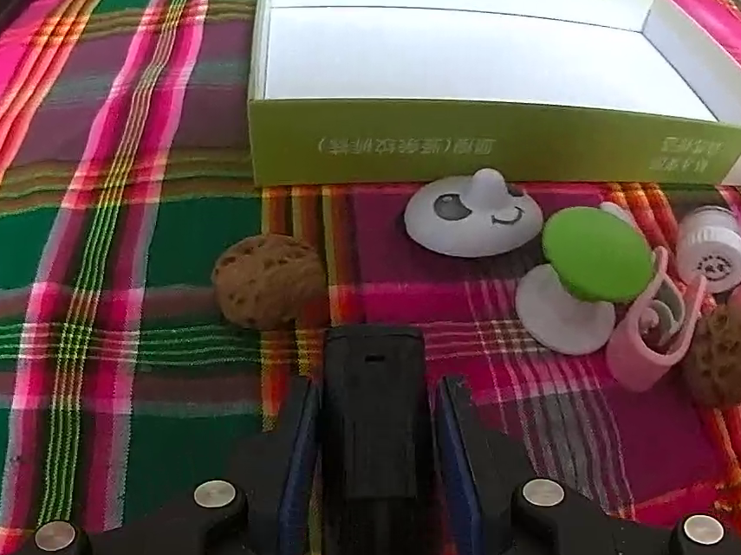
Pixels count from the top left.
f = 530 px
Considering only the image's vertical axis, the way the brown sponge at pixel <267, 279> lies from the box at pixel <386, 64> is down.
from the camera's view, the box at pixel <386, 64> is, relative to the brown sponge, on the right.
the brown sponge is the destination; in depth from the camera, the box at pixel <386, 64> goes closer
